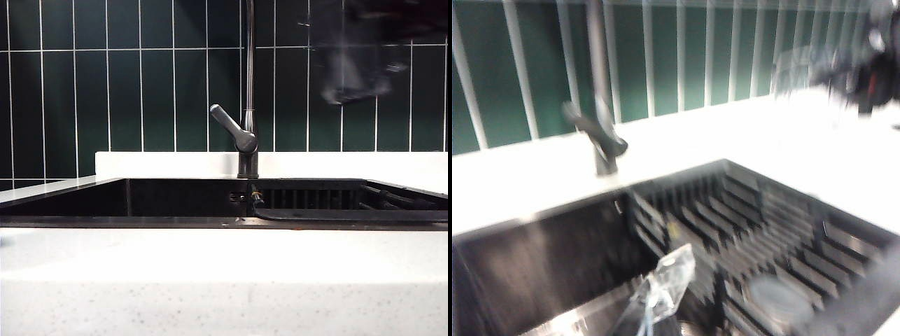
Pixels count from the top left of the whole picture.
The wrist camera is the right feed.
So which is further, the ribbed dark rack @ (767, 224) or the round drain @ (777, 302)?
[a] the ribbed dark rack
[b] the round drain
a
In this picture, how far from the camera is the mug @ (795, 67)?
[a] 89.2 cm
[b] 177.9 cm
a
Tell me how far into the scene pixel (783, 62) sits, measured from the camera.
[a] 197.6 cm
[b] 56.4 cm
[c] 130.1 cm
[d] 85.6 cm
d
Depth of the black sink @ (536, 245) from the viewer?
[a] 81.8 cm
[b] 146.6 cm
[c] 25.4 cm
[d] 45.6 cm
d
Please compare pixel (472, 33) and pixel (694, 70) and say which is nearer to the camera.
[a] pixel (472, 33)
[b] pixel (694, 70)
a
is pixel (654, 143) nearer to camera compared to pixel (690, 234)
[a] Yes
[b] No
b
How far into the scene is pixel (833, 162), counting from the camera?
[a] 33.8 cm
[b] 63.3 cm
b
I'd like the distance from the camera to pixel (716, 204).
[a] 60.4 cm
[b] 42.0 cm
a
